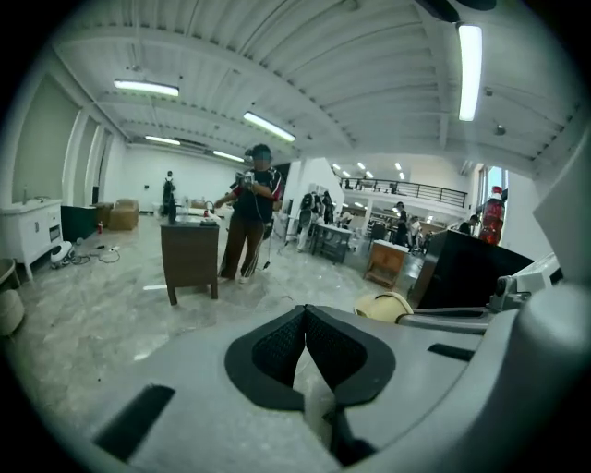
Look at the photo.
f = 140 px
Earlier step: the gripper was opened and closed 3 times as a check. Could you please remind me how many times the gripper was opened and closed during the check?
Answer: The gripper was opened and closed 3 times.
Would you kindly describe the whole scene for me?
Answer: This is a wide-angle view of a large indoor room with a pale, shiny floor, white walls and long ceiling lights. A person in dark clothing stands near a brown piece of furniture, with more people and tables further back by a railed upper level. Black gripper fingers are visible in the foreground.
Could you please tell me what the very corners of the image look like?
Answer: Dark, with a rounded vignette.
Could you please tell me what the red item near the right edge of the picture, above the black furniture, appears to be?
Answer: It appears to be a bottle with red on it.
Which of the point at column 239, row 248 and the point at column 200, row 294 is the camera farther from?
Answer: The point at column 239, row 248.
